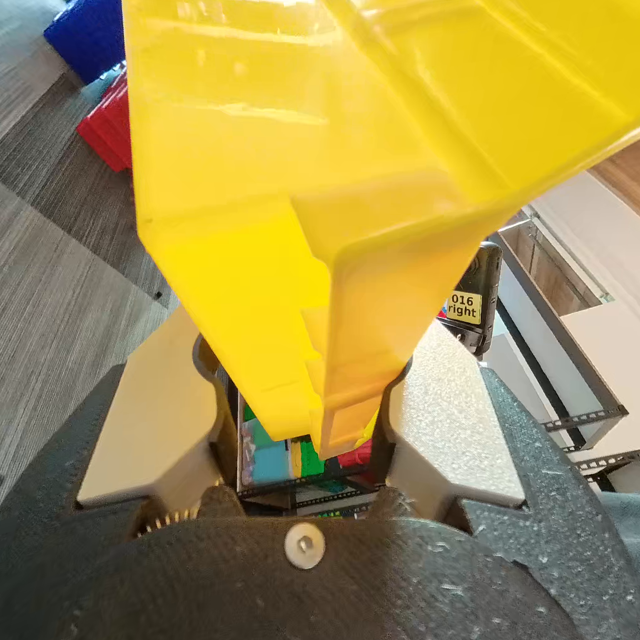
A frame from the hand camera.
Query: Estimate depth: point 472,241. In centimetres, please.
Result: The image puts point 472,241 at a depth of 6 cm.
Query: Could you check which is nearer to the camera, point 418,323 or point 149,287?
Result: Between point 418,323 and point 149,287, the one more in the foreground is point 418,323.
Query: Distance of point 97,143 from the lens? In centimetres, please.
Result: The camera is separated from point 97,143 by 164 cm.
